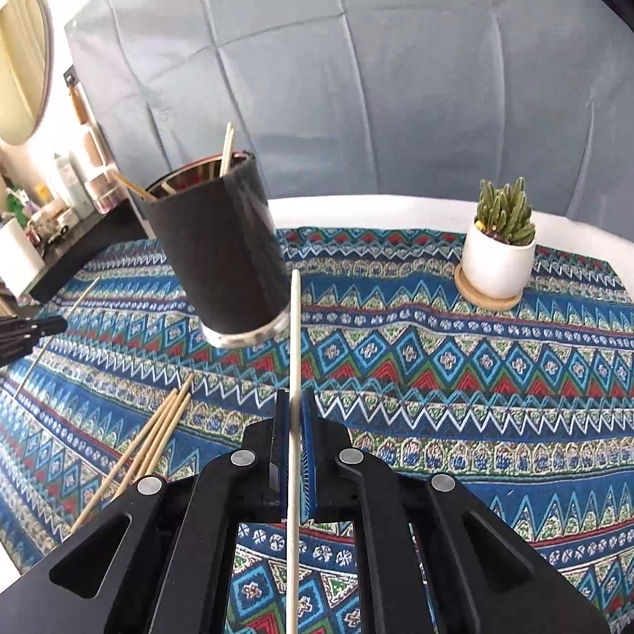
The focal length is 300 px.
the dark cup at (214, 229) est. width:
0.09 meters
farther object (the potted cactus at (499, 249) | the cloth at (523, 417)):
the potted cactus
